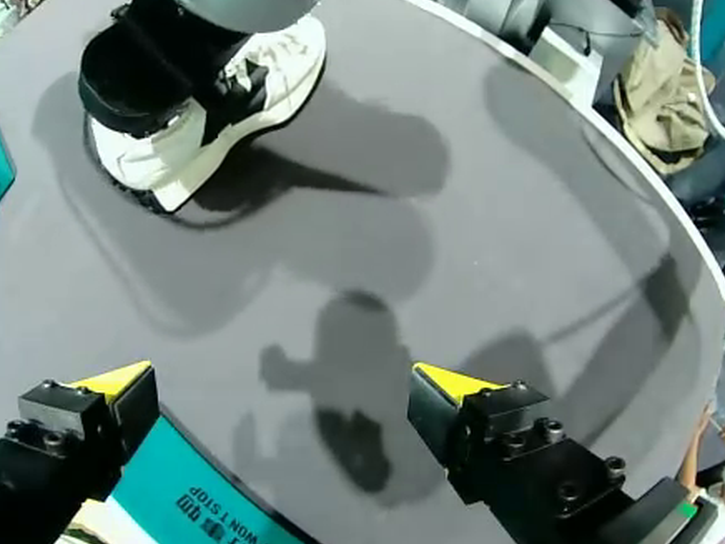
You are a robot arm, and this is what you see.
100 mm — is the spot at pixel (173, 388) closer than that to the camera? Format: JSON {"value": false}
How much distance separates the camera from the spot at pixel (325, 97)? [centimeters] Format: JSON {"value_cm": 36.6}
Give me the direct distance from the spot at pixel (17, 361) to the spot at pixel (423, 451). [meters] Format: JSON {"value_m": 0.464}
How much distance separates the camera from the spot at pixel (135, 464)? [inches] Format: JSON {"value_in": 7.2}
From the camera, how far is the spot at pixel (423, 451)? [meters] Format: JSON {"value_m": 0.291}
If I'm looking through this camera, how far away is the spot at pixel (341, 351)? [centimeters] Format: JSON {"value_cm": 30.5}
